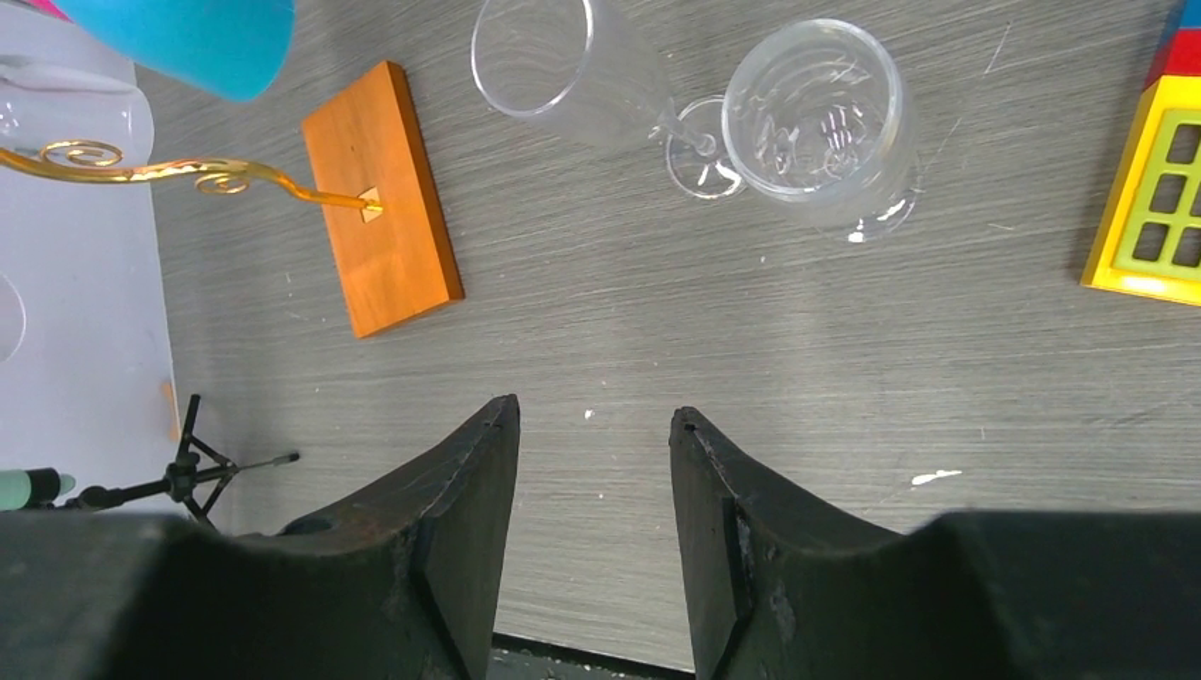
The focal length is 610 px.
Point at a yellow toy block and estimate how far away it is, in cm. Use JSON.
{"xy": [1140, 262], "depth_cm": 27.9}
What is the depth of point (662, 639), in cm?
45.2
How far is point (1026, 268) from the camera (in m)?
0.328
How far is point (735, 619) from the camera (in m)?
0.073
